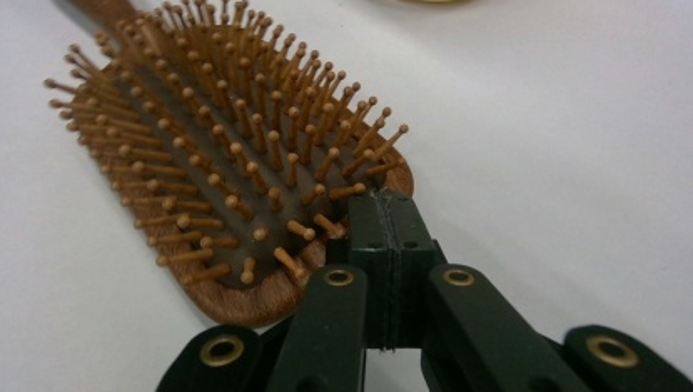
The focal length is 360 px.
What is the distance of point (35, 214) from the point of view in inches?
5.13

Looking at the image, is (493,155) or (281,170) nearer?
(281,170)

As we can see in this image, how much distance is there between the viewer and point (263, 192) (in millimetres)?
102

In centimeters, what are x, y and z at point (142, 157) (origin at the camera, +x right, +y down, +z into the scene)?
(-5.9, -1.1, 10.4)

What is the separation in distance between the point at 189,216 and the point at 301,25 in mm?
136

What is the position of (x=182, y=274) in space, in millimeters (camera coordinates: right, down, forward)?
(-42, 20, 92)

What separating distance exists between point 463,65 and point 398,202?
113 millimetres

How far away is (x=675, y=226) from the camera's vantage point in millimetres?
133

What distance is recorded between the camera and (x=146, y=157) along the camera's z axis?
10.5 centimetres

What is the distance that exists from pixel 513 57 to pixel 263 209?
0.502ft

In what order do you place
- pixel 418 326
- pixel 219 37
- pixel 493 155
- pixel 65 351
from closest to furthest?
pixel 418 326 < pixel 65 351 < pixel 219 37 < pixel 493 155

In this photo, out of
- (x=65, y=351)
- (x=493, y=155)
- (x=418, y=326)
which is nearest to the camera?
(x=418, y=326)

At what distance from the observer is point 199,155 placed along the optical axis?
10.0 centimetres

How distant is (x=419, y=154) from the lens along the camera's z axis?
149 mm

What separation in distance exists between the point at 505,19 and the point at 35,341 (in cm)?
24.6

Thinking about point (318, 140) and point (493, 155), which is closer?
point (318, 140)

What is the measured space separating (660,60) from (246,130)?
8.14 inches

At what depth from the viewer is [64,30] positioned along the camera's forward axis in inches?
7.25

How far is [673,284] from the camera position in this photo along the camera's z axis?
122 millimetres

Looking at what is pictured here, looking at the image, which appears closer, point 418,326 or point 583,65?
point 418,326

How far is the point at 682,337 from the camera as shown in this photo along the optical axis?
0.113 metres

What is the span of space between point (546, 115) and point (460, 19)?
2.99 inches

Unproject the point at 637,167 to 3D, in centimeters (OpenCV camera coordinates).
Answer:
(11.8, -1.2, 14.7)
